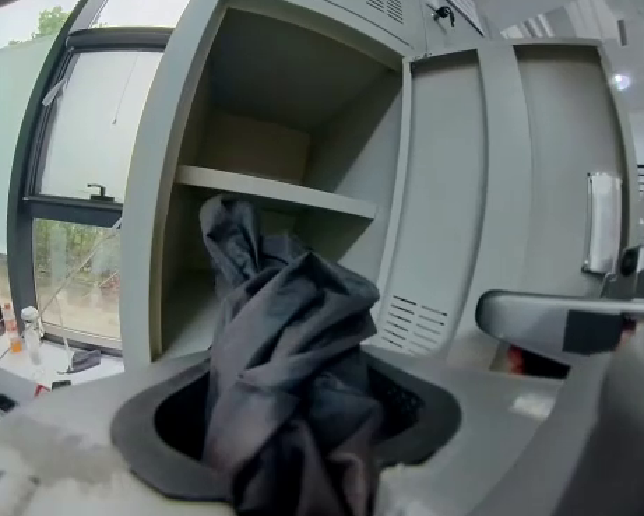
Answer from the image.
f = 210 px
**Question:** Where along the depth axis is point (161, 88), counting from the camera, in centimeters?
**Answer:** 11.2 centimeters from the camera.

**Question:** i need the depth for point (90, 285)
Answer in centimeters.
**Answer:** Estimated at 61.5 centimeters.

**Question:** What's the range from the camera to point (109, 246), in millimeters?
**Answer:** Depth: 625 millimeters.

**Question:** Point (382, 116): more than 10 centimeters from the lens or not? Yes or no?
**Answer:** Yes.

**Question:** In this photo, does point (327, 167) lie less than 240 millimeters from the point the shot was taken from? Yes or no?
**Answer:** No.

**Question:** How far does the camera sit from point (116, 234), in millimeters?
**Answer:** Around 627 millimeters.

